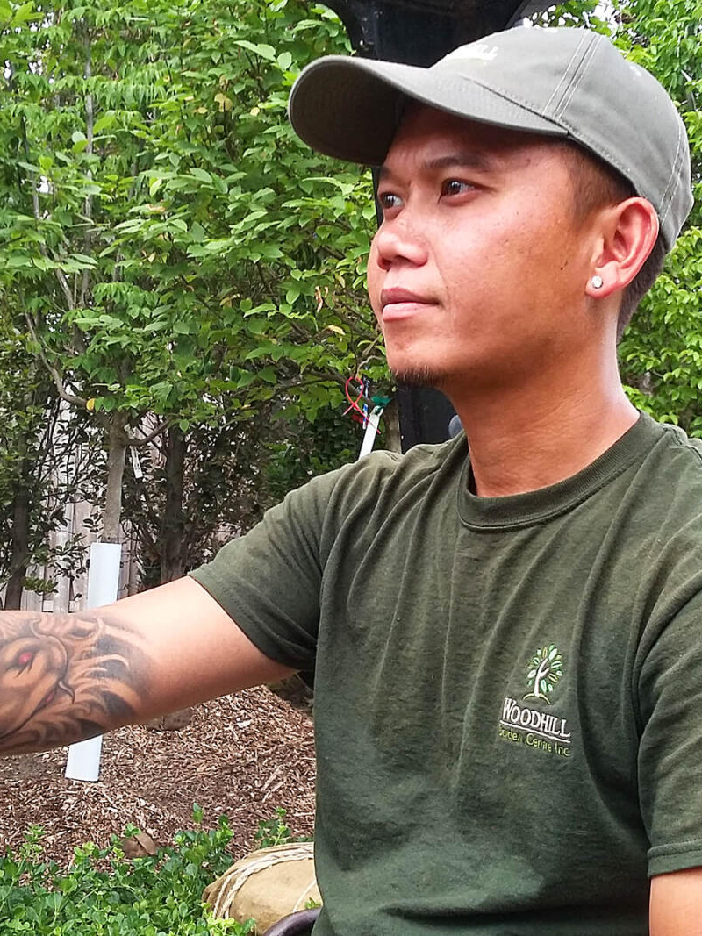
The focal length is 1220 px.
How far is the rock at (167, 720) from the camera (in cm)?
624.2
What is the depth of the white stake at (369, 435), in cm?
459.8
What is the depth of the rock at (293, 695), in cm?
721.9
